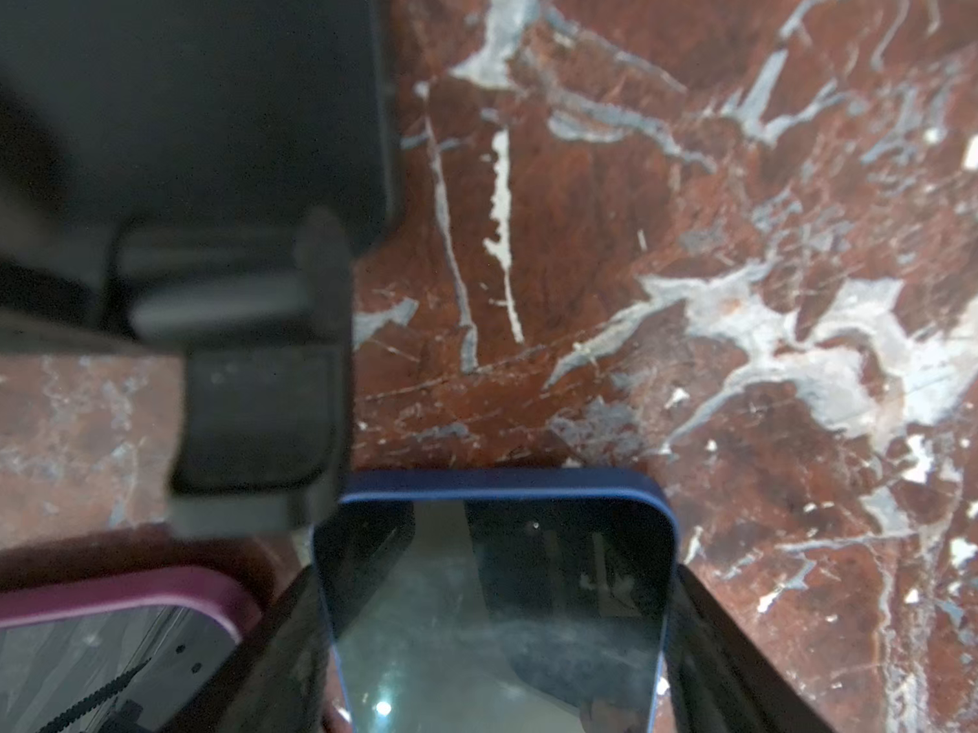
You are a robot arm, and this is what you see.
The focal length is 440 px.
Please say whether the maroon-cased phone @ (72, 634) lies to the right of the robot's hand. -> nope
What is the full left/right, up/down, forward/back move of the jaws toward the blue-cased phone @ (502, 547)? -> right by 0.0 cm, up by 1.8 cm, back by 0.5 cm
